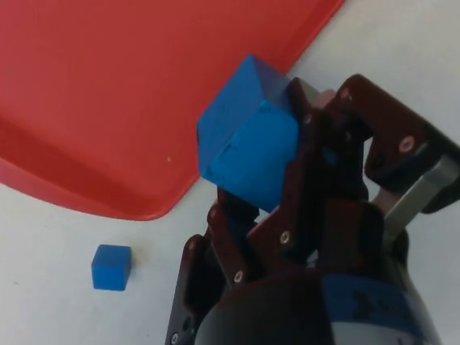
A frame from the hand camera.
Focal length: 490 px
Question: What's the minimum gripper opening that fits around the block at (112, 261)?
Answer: 3.5 centimeters

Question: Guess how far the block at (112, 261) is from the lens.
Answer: 42.7 centimeters

